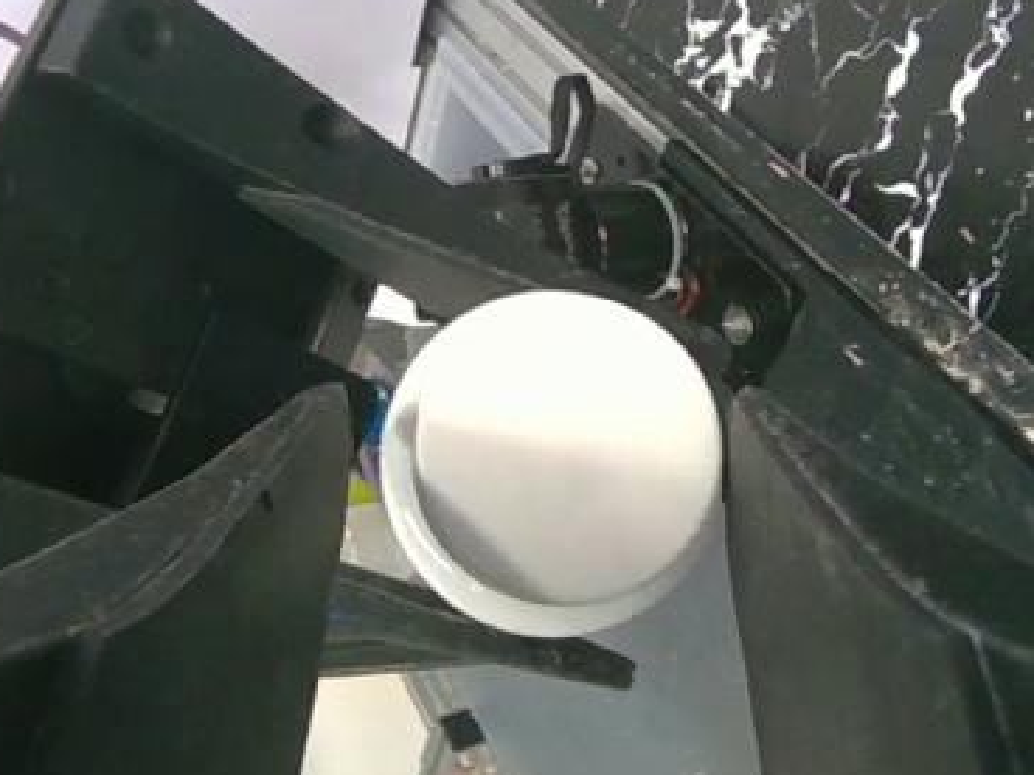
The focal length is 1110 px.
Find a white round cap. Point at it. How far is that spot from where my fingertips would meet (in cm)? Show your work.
Where the fingertips would meet: pixel (532, 413), depth ≈ 14.9 cm
White round cap: pixel (552, 450), depth ≈ 14.4 cm
Ahead = object depth - fingertip depth = 14.4 - 14.9 = -0.5 cm
Right of the fingertips ≈ 0.3 cm
Down from the fingertips ≈ 0.4 cm
Distance = √(ahead² + right² + down²) = √((-0.5)² + 0.3² + 0.4²) = 0.7 cm
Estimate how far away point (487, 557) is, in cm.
14.2
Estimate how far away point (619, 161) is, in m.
0.631
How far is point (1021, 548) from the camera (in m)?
0.438
